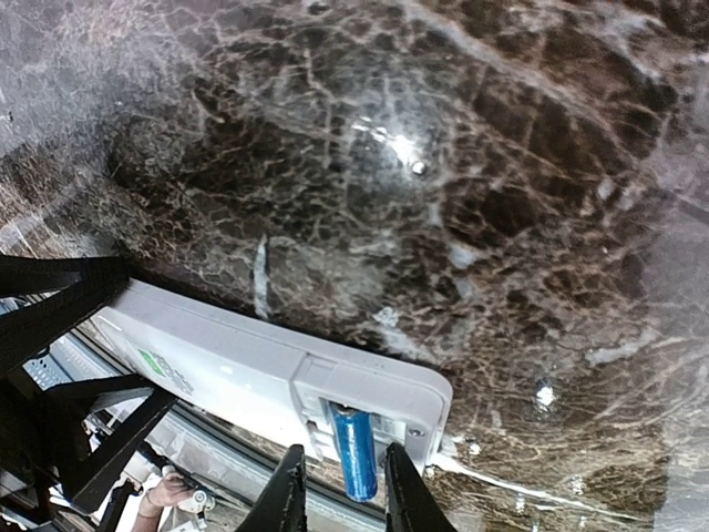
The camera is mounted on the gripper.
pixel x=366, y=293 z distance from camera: 7.8 centimetres
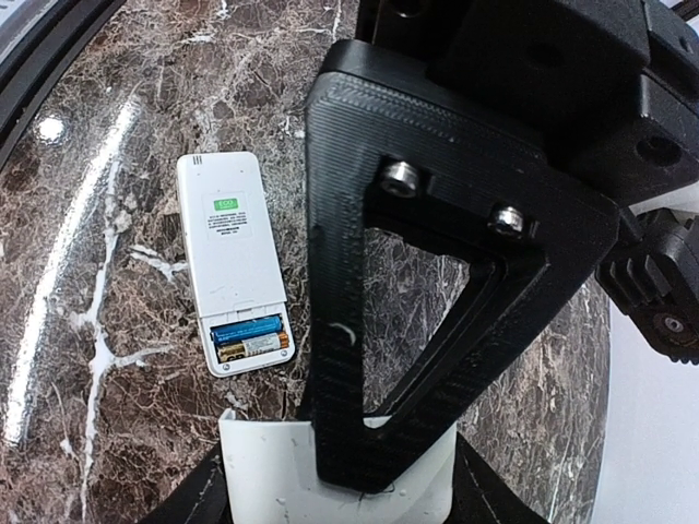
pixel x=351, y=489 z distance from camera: 7.5 centimetres
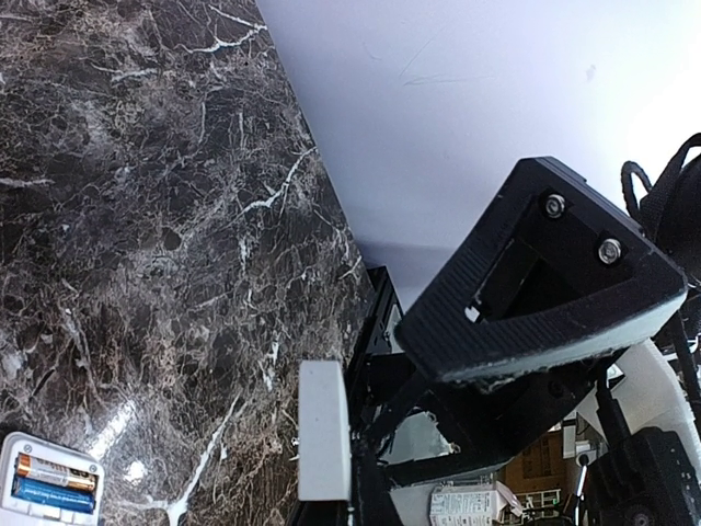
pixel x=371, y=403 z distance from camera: 44.2 centimetres
